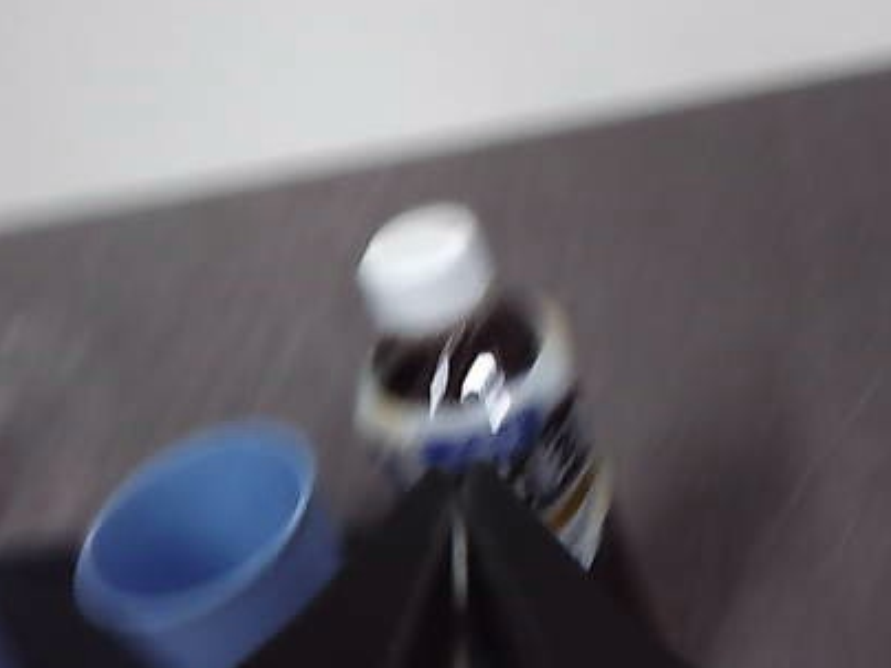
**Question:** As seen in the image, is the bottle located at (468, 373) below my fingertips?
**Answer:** nope

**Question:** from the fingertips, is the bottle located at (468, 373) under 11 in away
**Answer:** yep

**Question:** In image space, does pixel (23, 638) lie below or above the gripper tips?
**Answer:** below

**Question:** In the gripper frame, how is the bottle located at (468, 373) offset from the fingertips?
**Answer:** 0.1 in to the right, 1.8 in down, 4.6 in forward

